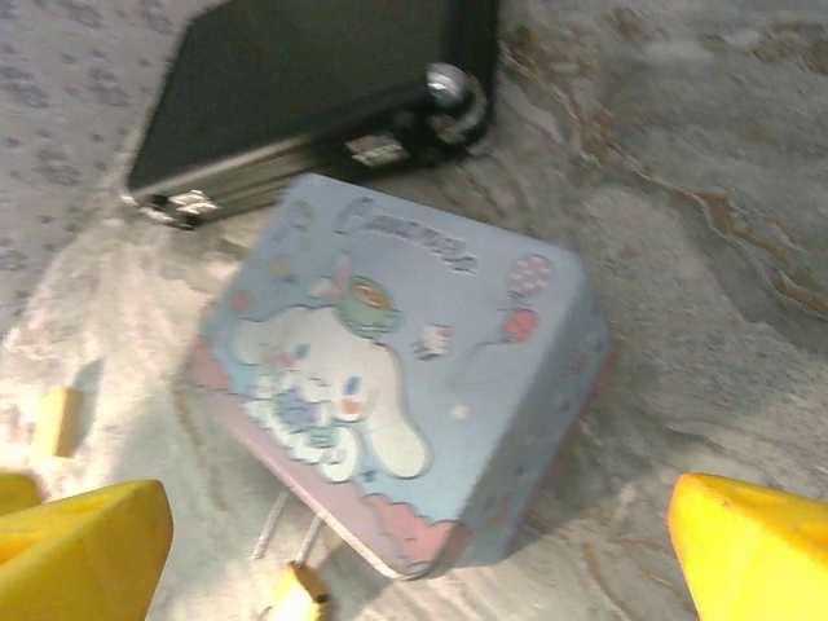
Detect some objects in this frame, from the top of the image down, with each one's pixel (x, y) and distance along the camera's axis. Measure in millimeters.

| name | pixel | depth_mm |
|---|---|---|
| black briefcase | [256, 95] | 355 |
| light blue tin box | [413, 373] | 193 |
| yellow block | [56, 435] | 403 |
| yellow-handled metal tool | [300, 594] | 246 |

